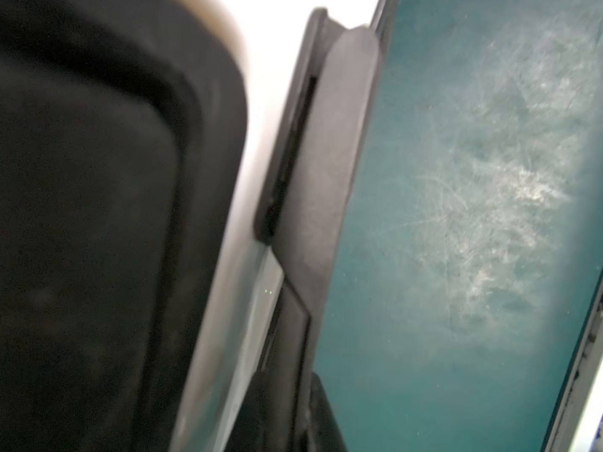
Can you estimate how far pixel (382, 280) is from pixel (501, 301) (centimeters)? 8.3
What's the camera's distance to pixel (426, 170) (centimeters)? 21.7
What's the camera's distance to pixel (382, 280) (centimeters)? 23.3
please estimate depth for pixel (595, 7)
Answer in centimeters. 18.6
